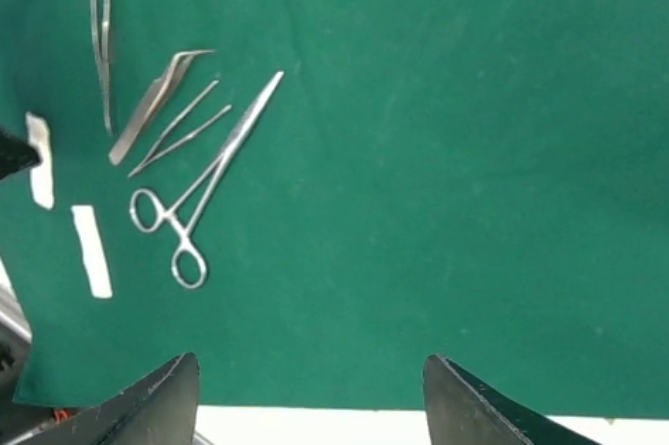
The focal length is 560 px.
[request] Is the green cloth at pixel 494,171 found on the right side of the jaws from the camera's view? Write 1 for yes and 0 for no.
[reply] 1
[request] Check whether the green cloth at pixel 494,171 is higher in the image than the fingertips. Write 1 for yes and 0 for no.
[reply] 1
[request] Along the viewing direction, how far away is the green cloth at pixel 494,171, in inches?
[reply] 9.2 inches
